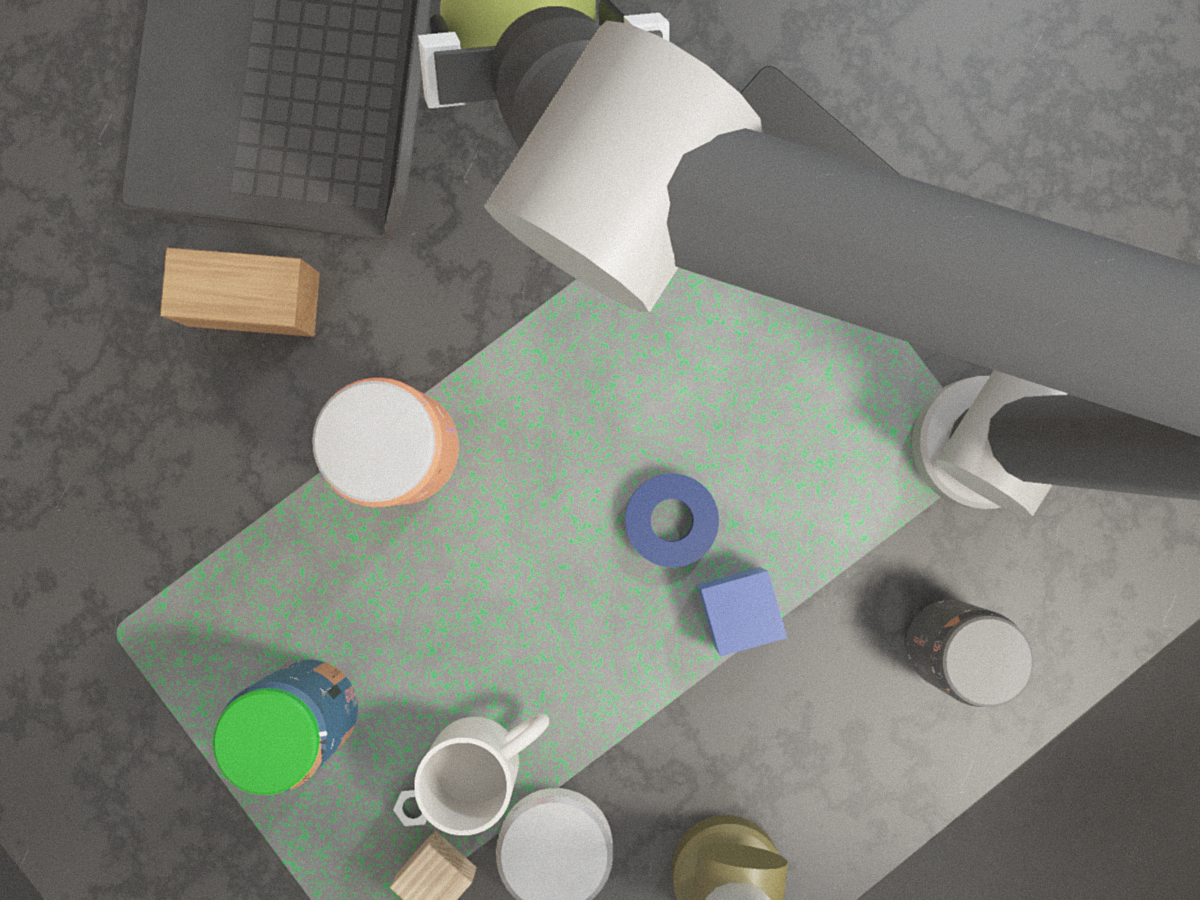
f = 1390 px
For the spot at pixel (x=263, y=148) versus the spot at pixel (x=1109, y=389), the deeper object is the spot at pixel (x=263, y=148).
The camera is separated from the mug at (x=472, y=772) by one hundred four centimetres.
The actual distance between the jar at (x=970, y=653) and the mug at (x=472, y=772) is close to thirty-eight centimetres.
The distance separating the block at (x=434, y=872) and the spot at pixel (x=1181, y=248) is roughly seventy-three centimetres.
The jar at (x=970, y=653) appears at a camera distance of ninety-four centimetres.
The range from the camera to the block at (x=434, y=872) is one hundred centimetres.
The distance from the camera to the spot at pixel (x=297, y=274) is ninety-eight centimetres.
The spot at pixel (x=142, y=376) appears at a camera distance of one hundred five centimetres.
